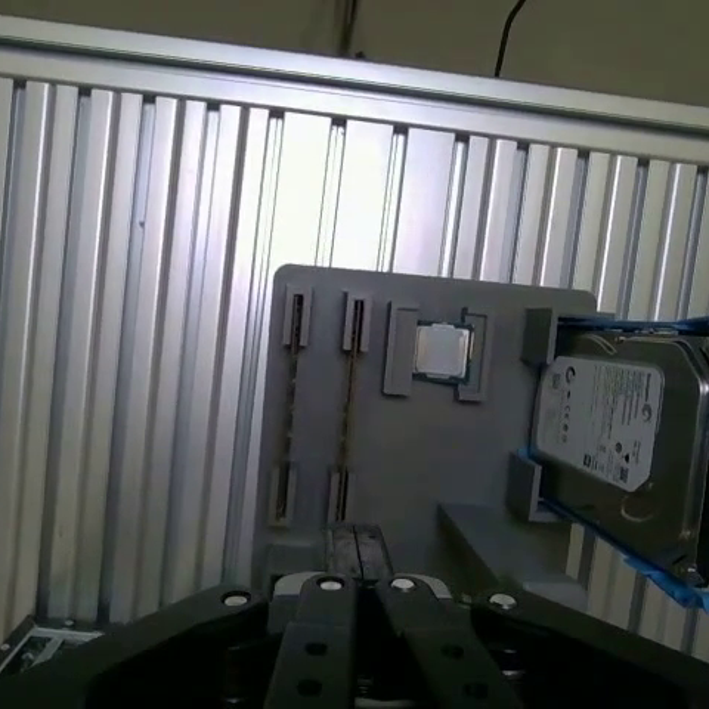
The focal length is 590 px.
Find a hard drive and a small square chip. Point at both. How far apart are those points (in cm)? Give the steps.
Hard drive: pixel (628, 429), depth: about 27.1 cm
Small square chip: pixel (442, 353), depth: about 35.8 cm
Gap across the image: about 7.7 cm
Depth gap = 35.8 - 27.1 = 8.7 cm
Straight-line distance = sqrt(gap across the image^2 + depth gap^2) = sqrt(7.7^2 + 8.7^2) = 11.6 cm
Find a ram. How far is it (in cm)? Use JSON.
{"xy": [347, 415], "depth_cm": 36.3}
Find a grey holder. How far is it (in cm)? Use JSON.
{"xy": [429, 445], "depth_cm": 37.0}
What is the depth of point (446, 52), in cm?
38.3
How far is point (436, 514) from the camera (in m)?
0.373
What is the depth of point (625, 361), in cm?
27.7
